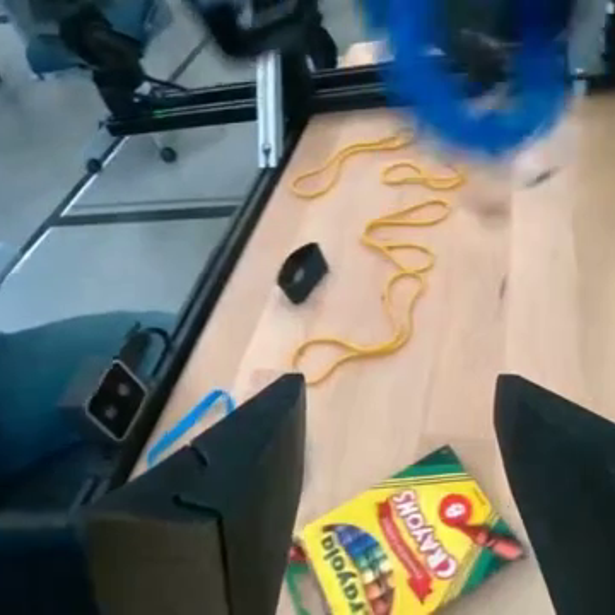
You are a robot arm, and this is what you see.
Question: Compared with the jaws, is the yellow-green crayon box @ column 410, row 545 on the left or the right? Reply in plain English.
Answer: Measured against the claw, the yellow-green crayon box @ column 410, row 545 lies right.

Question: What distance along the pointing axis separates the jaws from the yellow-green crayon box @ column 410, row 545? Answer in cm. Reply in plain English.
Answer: The forward offset of the yellow-green crayon box @ column 410, row 545 from the gripper's fingertips along the tool axis is 12.8 centimetres.

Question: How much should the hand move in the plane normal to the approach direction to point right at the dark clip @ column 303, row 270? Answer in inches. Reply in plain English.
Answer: To line the gripper up with the dark clip @ column 303, row 270 in its own frame, it should move 2.1 inches to the left and 3.0 inches down.

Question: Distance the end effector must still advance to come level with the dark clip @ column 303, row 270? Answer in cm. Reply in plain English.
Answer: The approach depth from the fingertips to the dark clip @ column 303, row 270 is about 32.8 centimetres.

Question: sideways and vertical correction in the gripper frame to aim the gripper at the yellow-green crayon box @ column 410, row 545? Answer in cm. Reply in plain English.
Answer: The sideways and vertical offset from the gripper's axis to the yellow-green crayon box @ column 410, row 545 is 1.7 centimetres to the right and 16.2 centimetres down.

